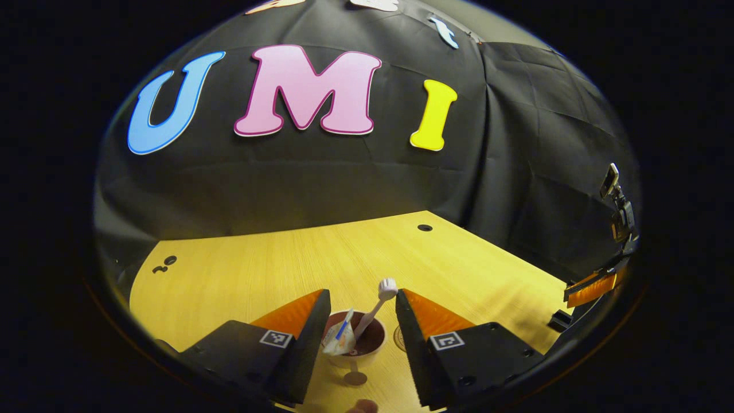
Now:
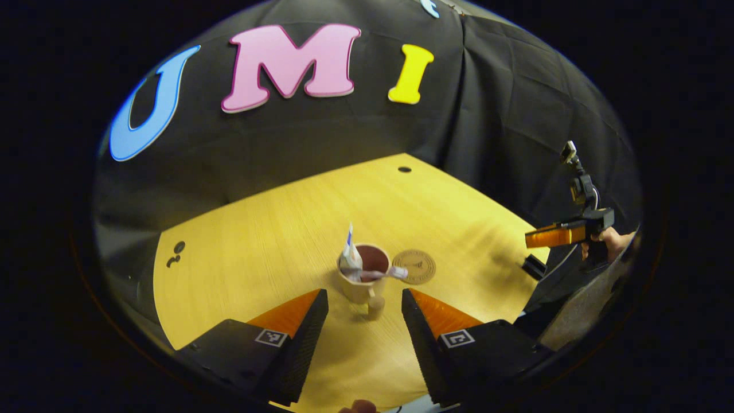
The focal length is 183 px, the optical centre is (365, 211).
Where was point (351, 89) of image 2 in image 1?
[370, 129]
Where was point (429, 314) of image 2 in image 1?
on the gripper
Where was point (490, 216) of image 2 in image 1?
[517, 277]
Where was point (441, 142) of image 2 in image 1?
[466, 198]
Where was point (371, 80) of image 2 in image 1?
[392, 120]
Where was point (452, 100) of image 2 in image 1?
[477, 148]
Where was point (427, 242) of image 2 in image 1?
hidden
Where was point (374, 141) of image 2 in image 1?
[394, 192]
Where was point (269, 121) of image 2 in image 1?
[280, 154]
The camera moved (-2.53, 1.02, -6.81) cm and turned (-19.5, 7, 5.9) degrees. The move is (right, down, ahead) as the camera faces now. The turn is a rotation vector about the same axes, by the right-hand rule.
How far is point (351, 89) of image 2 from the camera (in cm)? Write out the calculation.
In image 1: (370, 129)
Lens distortion: too large to triangulate
Depth by eye ≈ 41.6 cm
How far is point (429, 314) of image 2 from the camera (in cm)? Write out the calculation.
In image 1: it moves with the camera, so can't triangulate
Depth by eye ≈ 9.9 cm
